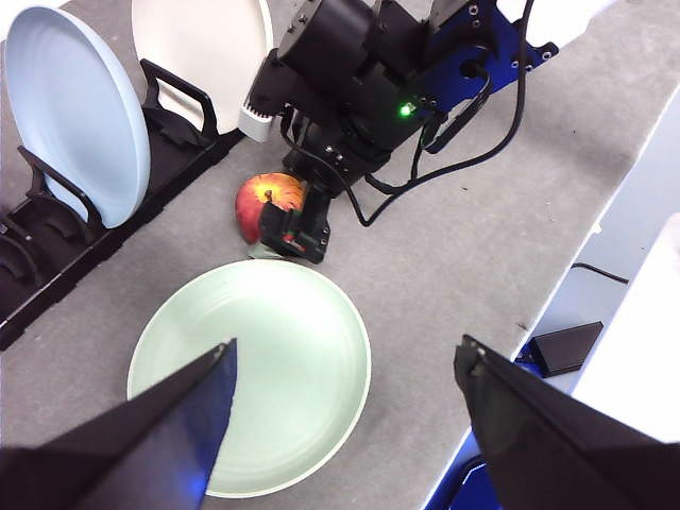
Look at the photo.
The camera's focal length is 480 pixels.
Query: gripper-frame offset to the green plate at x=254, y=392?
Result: Left 8.0 centimeters; down 18.2 centimeters; forward 23.0 centimeters
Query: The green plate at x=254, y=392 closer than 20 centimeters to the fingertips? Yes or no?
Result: No
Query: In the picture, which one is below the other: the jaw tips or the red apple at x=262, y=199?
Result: The jaw tips
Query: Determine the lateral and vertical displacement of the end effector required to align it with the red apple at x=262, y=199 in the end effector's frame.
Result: Left 7.9 centimeters; down 3.5 centimeters
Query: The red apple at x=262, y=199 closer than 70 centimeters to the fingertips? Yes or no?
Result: Yes
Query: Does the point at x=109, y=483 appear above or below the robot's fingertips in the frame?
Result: Below
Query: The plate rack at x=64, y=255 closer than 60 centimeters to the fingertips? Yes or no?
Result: Yes
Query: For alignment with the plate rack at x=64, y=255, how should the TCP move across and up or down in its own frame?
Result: Left 28.0 centimeters; down 9.6 centimeters
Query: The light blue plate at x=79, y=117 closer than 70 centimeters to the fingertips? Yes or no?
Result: Yes
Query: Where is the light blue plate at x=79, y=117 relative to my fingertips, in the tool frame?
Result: Left 25.8 centimeters; up 3.3 centimeters; forward 36.7 centimeters
